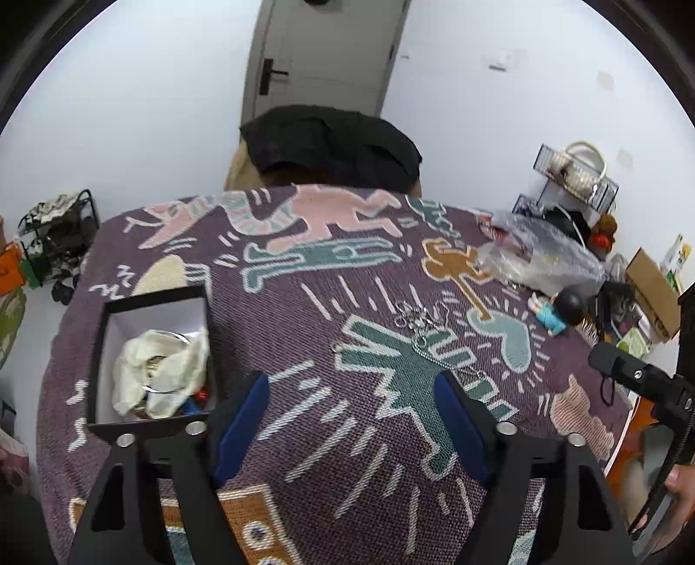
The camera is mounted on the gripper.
Prompt: Say which is more distant from the camera: point (322, 124) or the patterned purple cloth at pixel (304, 435).
a: the patterned purple cloth at pixel (304, 435)
b: point (322, 124)
Response: b

Prompt: Depth of the chair at pixel (330, 144) from the viewer?
a: 939mm
b: 357mm
c: 579mm
d: 1521mm
Response: c

Prompt: Next: point (505, 270) or point (258, 321), which is closer to the camera?
a: point (258, 321)
b: point (505, 270)
Response: a

Prompt: Tell me the distance from the viewpoint to point (206, 185).
a: 1371mm
b: 6524mm
c: 2991mm
d: 628mm
Response: a

Prompt: Give me the difference in range between point (218, 150) and point (215, 457), the first being farther.
a: 717mm
b: 263mm
c: 1185mm
d: 434mm
Response: c

